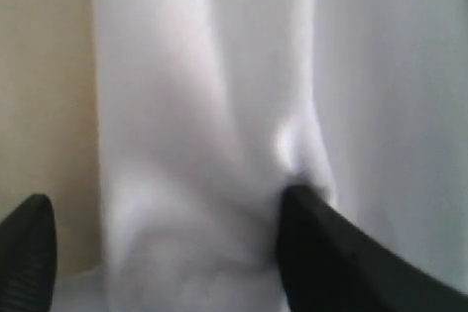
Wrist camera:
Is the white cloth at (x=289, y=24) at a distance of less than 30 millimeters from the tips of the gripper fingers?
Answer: No.
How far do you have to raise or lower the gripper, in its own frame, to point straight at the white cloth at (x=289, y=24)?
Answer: Up by 49 millimeters.
